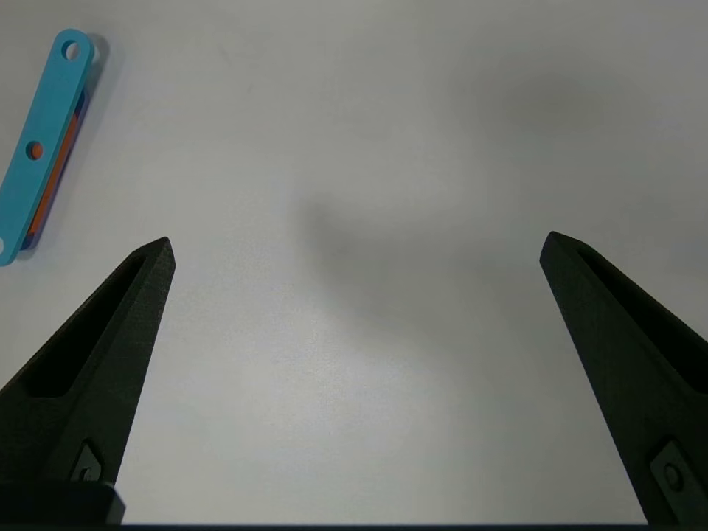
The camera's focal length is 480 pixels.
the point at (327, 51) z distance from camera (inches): 8.5
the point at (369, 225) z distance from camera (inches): 8.4
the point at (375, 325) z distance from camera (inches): 8.3
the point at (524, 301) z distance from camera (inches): 8.1
